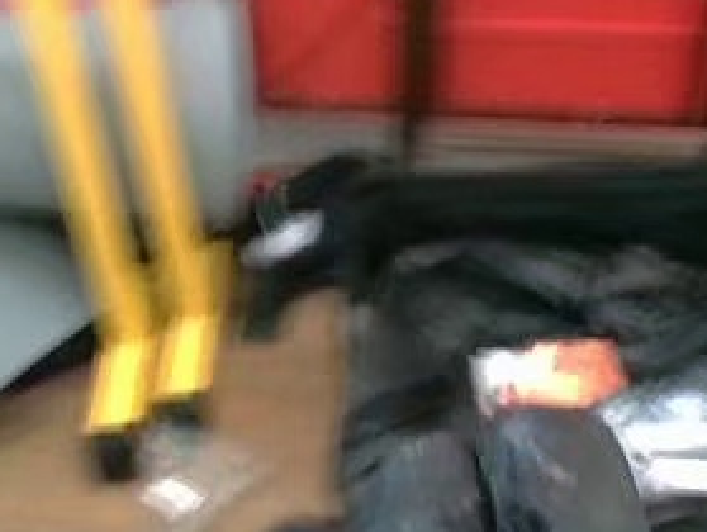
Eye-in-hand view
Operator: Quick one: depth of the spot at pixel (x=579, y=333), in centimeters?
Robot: 102.7
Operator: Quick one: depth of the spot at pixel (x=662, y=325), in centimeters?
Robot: 99.9
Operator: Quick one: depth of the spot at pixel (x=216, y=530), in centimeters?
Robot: 108.8
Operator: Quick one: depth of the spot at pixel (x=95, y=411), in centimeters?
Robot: 124.0
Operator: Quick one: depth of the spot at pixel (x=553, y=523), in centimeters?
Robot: 7.7
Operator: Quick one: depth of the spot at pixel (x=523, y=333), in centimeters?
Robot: 104.4
